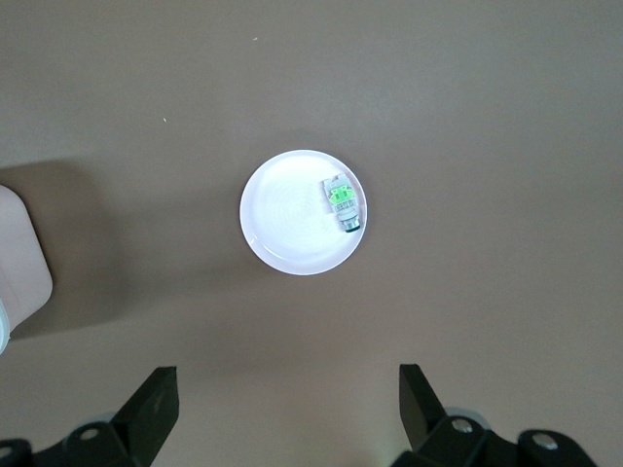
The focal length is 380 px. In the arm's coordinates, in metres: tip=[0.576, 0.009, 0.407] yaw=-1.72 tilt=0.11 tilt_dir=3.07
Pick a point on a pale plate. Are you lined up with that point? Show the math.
Pale plate: pixel (288, 221)
Going straight down, the gripper lands at: (300, 213)
Gap right in the picture ≈ -0.019 m
Gap up in the picture ≈ -0.011 m
Picture right, in the arm's axes = (cos(yaw), sin(yaw)) = (cos(-1.72), sin(-1.72)) = (-0.149, -0.989)
Picture up, in the arm's axes = (-sin(yaw), cos(yaw)) = (0.989, -0.149)
Move = gap right * picture right + gap up * picture up = -0.019 * (-0.149, -0.989) + (-0.011) * (0.989, -0.149) = (-0.008, 0.020) m
New position = tip + move = (0.576, 0.009) + (-0.008, 0.020) = (0.568, 0.029) m
Length of the move = sqrt((-0.008)^2 + 0.020^2) = 0.022 m
Lined up (within 0.02 m)? 0.022 >= 0.02, so no
